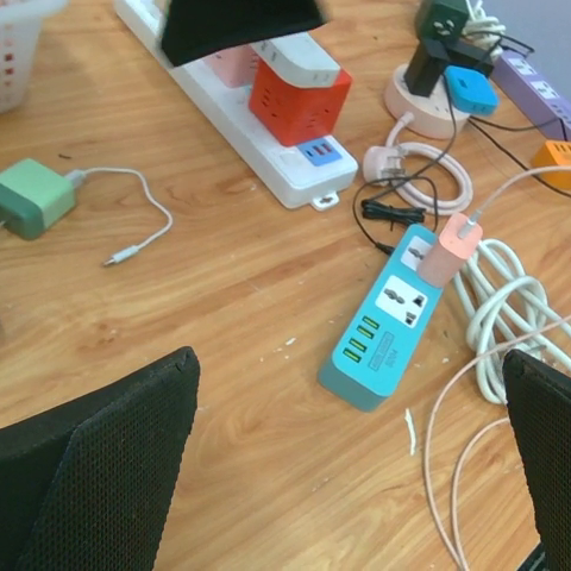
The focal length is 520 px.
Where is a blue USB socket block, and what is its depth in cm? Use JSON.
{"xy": [363, 369], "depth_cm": 34.3}
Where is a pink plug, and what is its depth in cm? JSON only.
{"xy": [453, 249], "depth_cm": 37.0}
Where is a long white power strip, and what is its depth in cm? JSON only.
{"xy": [303, 183], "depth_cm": 42.7}
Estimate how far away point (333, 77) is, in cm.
40.6
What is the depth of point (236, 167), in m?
0.45
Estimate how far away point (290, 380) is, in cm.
35.6
